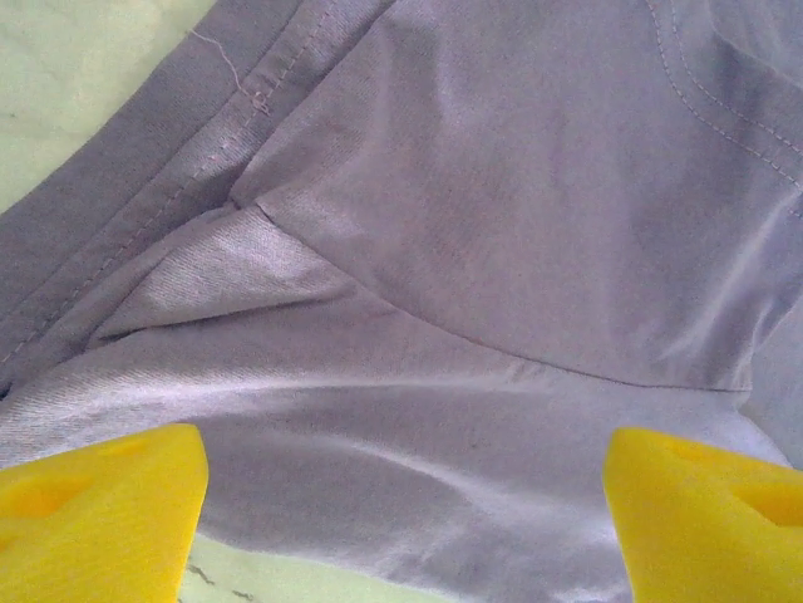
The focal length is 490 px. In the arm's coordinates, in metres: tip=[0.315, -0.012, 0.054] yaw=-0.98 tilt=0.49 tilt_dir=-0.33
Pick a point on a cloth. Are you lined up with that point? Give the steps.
Cloth: at (422, 254)
Where the gripper would land: (342, 374)
Error right in the image ≈ 0.023 m
Error up in the image ≈ 0.031 m
Image right, in the arm's axes = (cos(yaw), sin(yaw)) = (cos(-0.98), sin(-0.98)) = (0.557, -0.830)
Image up, in the arm's axes = (-sin(yaw), cos(yaw)) = (0.830, 0.557)
Move = error right × image right + error up × image up = 0.023 × (0.557, -0.830) + 0.031 × (0.830, 0.557) = (0.039, -0.002) m
Goal = tip + move = (0.315, -0.012) + (0.039, -0.002) = (0.354, -0.014) m
Length of the move = √(0.039² + (-0.002)²) = 0.039 m
Lined up (within 0.02 m)? 0.039 ≥ 0.02, so no
